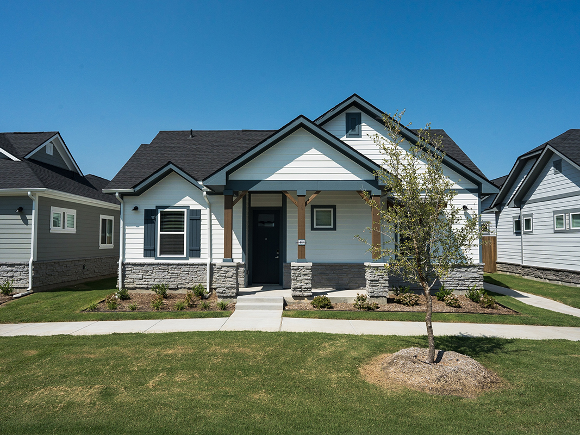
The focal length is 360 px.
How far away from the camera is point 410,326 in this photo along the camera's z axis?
8745 millimetres

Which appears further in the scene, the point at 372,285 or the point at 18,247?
the point at 18,247

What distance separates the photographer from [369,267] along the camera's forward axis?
10735 mm

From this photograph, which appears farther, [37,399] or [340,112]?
[340,112]

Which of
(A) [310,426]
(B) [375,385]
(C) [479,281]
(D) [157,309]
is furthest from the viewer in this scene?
(C) [479,281]

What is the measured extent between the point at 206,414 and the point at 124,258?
31.9ft

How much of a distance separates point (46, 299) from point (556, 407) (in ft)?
43.9

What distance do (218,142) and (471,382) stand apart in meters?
13.6

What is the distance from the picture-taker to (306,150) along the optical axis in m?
11.5

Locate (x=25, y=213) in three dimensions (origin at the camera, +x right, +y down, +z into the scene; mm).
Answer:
(-9467, -149, 12719)

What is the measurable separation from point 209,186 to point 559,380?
955cm

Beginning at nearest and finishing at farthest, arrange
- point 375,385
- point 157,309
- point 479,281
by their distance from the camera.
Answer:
point 375,385 < point 157,309 < point 479,281

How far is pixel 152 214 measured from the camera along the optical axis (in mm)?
12799

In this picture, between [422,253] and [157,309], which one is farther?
[157,309]

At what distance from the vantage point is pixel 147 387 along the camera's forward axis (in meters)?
5.20

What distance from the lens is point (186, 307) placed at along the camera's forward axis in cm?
1043

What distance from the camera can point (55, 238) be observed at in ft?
45.5

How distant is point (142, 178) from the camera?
13.5 metres

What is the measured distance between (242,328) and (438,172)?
5406 mm

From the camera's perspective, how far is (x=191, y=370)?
5826 millimetres

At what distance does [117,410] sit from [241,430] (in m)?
1.69

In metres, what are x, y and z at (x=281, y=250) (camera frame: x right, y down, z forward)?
(-0.32, 1.18, 12.99)

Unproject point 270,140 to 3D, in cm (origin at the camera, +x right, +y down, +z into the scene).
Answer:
(-62, -241, 1130)
